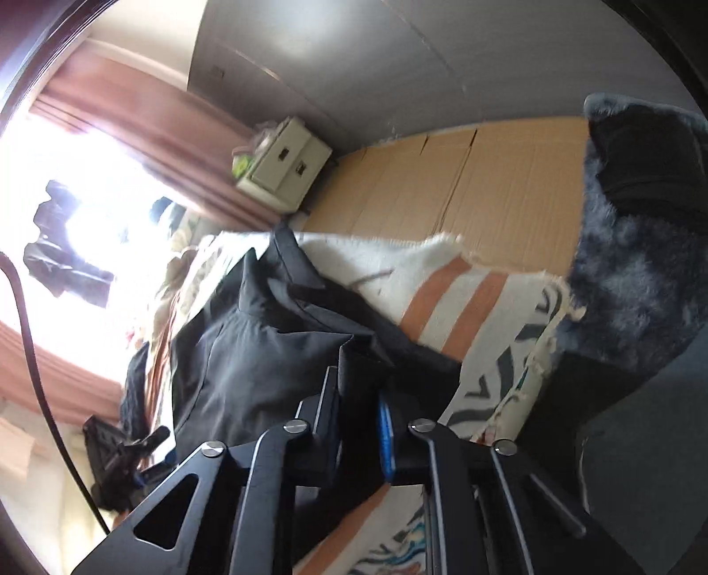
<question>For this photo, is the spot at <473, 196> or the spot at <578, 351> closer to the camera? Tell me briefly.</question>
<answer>The spot at <578, 351> is the nearer one.</answer>
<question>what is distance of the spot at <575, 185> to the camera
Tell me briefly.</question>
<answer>Approximately 43.4 cm.</answer>
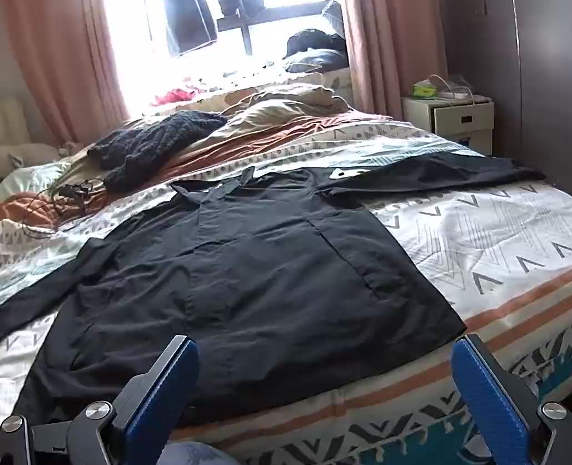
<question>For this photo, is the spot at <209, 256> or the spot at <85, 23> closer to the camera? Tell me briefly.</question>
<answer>The spot at <209, 256> is the nearer one.</answer>
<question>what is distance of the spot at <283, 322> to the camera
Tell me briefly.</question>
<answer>Approximately 38.3 cm.</answer>
